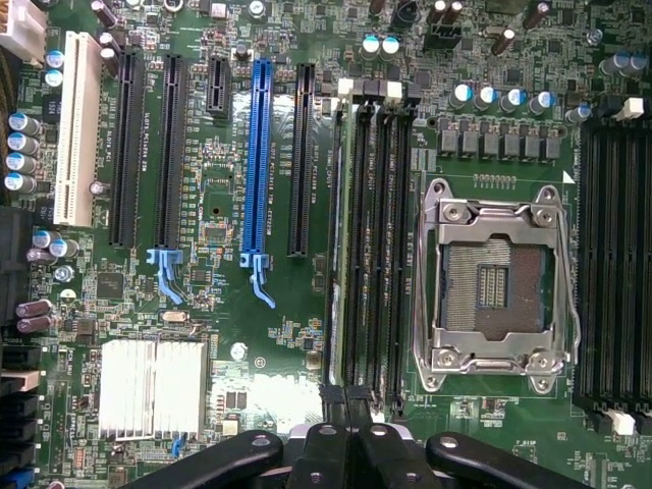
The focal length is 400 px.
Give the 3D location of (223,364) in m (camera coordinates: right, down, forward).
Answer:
(-0.048, 0.055, 0.191)

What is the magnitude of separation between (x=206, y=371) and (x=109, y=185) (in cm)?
9.9

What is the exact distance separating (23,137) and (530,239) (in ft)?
0.791

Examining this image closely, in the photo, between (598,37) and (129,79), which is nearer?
(129,79)

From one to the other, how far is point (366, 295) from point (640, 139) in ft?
0.527

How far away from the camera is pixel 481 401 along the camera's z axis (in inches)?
7.73

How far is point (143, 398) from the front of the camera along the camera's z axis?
17.9 centimetres

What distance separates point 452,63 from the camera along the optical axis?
0.201 m

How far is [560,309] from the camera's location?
0.197 meters

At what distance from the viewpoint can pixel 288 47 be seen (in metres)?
0.197

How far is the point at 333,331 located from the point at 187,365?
69mm

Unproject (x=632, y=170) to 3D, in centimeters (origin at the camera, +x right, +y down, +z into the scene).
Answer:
(15.5, -4.0, 20.1)

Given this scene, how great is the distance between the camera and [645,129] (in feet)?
0.643

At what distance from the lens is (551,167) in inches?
7.95

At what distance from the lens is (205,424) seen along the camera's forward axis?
0.621ft

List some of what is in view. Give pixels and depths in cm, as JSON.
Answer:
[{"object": "motherboard", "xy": [225, 193], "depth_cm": 19.3}, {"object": "ram", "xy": [336, 246], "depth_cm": 19.4}, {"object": "empty processor socket", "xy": [495, 284], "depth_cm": 19.6}]
